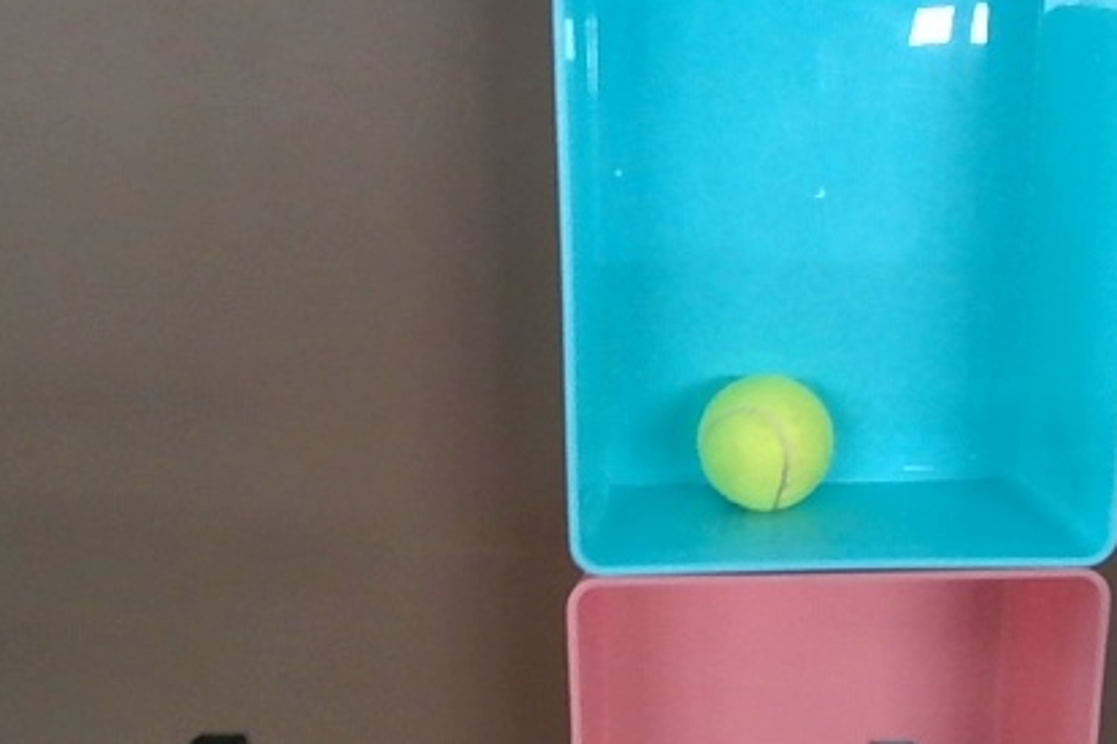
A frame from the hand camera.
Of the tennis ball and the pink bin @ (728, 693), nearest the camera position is the tennis ball.
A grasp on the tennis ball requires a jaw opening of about 0.064 m.
